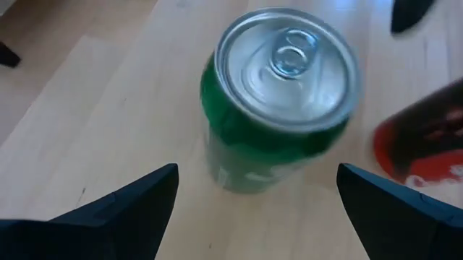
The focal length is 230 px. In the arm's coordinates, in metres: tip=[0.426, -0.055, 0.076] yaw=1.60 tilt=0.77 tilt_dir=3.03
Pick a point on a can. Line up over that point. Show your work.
Can: pixel (282, 94)
Going straight down, the gripper lands at: (233, 198)
Offset right in the image ≈ 0.008 m
Offset up in the image ≈ 0.027 m
Image right, in the arm's axes = (cos(yaw), sin(yaw)) = (cos(1.60), sin(1.60)) = (-0.029, 1.000)
Image up, in the arm's axes = (-sin(yaw), cos(yaw)) = (-1.000, -0.029)
Move = offset right × image right + offset up × image up = 0.008 × (-0.029, 1.000) + 0.027 × (-1.000, -0.029) = (-0.027, 0.007) m
Target = tip + move = (0.426, -0.055) + (-0.027, 0.007) = (0.399, -0.048) m
Length of the move = √((-0.027)² + 0.007²) = 0.028 m
Lined up before moving (within 0.02 m)? 0.028 ≥ 0.02, so no
